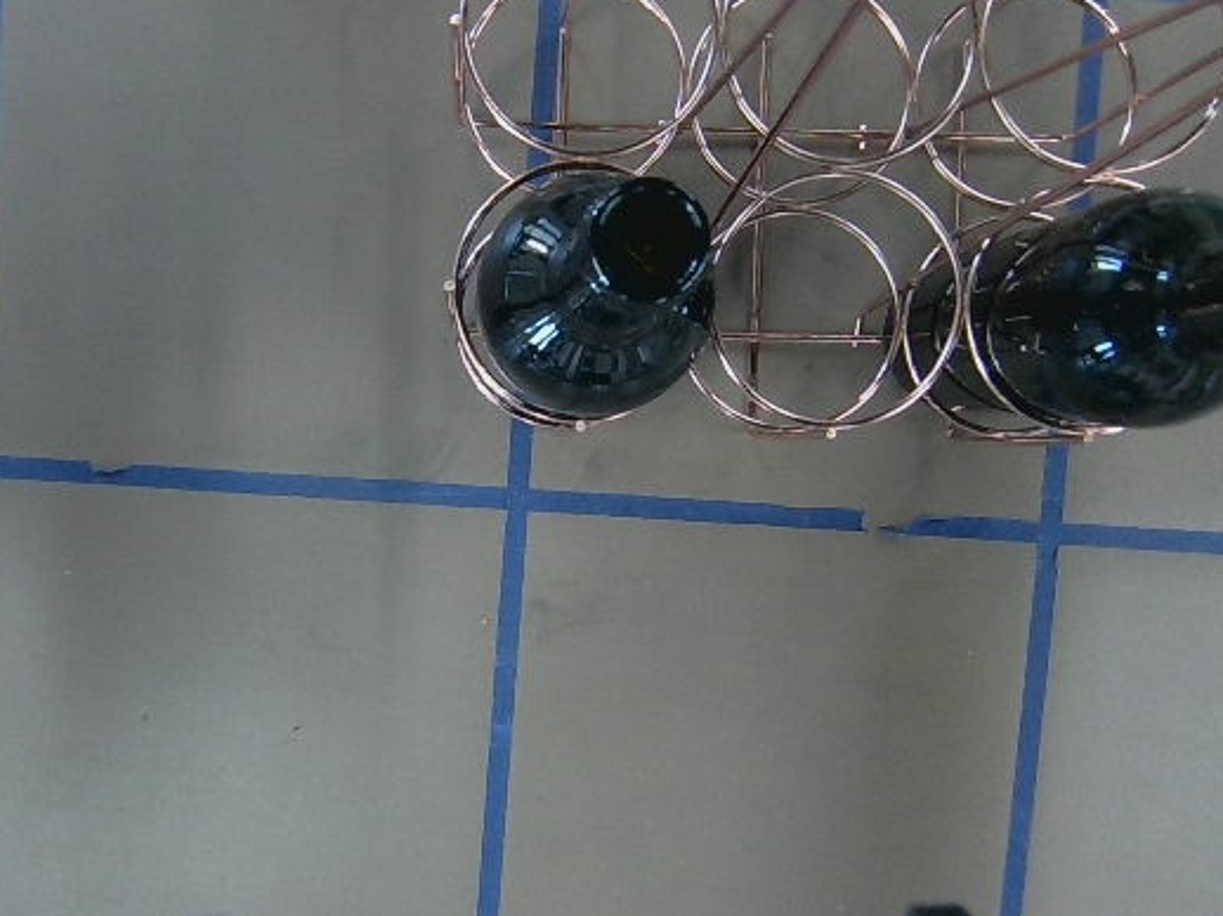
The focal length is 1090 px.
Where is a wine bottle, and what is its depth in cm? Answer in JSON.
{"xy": [596, 275], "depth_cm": 22.9}
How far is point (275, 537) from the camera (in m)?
0.487
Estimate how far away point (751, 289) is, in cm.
47.7
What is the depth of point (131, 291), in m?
0.481
